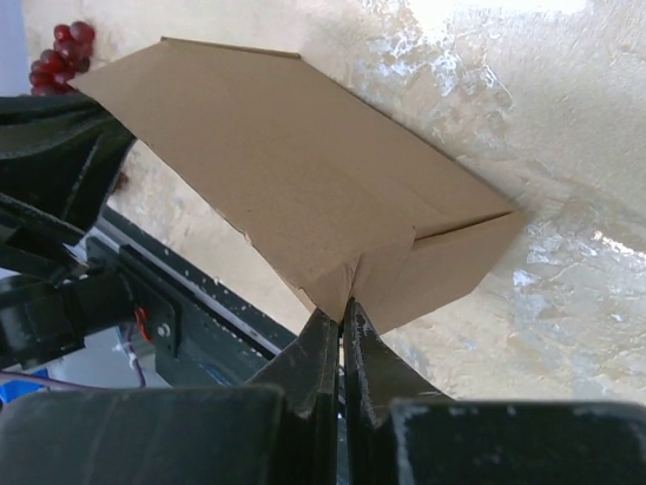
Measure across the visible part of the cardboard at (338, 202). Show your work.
Physical size: about 20.0 cm
Opposite edges: (134, 54), (464, 293)
Size in the image = sqrt((464 - 134)^2 + (293 - 54)^2) = 407 px
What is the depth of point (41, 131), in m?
0.204
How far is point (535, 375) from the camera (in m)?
0.248
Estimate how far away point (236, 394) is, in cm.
3.3
